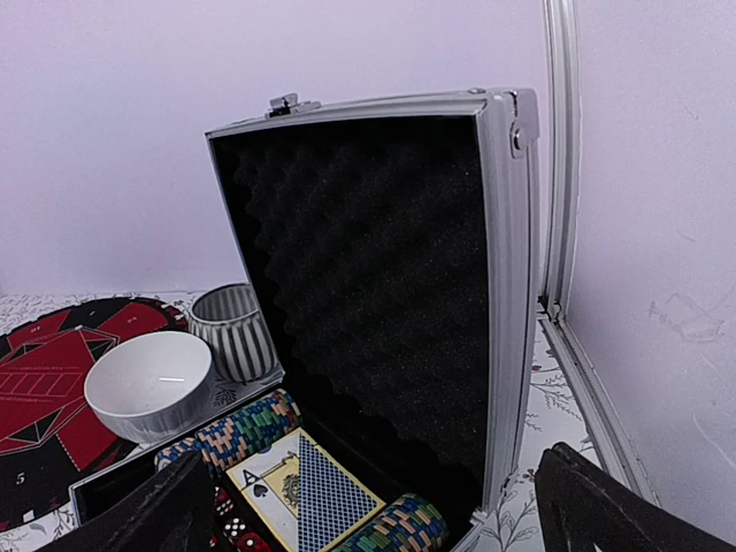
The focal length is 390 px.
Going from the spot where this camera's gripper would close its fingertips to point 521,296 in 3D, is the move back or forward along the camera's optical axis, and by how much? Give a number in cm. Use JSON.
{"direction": "forward", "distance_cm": 2.6}

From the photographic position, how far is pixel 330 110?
13.8 cm

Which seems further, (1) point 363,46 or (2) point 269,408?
(1) point 363,46

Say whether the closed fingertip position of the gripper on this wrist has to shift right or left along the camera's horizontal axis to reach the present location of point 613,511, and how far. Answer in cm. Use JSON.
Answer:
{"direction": "right", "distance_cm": 4.7}

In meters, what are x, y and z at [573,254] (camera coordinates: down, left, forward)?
(-0.024, -0.255, 0.448)

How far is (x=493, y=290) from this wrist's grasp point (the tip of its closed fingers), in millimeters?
62

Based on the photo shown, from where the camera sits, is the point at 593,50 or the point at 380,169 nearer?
the point at 380,169

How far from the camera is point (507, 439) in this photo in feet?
0.501

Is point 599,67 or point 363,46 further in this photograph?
point 363,46

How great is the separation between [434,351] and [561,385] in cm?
24.4

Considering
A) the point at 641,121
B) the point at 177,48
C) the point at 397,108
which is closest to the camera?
the point at 397,108

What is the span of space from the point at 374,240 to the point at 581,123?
1.234 ft

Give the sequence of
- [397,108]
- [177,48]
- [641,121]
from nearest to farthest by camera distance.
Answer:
1. [397,108]
2. [641,121]
3. [177,48]

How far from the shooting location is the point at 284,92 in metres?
0.446

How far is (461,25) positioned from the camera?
1.281ft

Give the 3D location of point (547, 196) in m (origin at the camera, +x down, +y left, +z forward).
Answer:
(-0.099, -0.226, 0.458)

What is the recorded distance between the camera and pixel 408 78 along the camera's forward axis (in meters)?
0.425

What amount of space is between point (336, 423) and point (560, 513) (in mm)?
198

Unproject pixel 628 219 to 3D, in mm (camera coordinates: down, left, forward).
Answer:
(-50, -236, 302)

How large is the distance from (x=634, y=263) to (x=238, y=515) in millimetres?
366

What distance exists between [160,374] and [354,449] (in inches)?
7.97

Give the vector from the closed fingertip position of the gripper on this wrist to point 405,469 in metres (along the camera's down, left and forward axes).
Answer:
(0.067, -0.020, 0.124)

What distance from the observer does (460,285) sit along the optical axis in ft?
0.419

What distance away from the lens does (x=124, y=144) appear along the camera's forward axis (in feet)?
1.620

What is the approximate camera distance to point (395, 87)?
1.414ft

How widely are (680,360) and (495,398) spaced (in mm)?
195

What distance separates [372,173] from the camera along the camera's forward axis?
0.139 metres
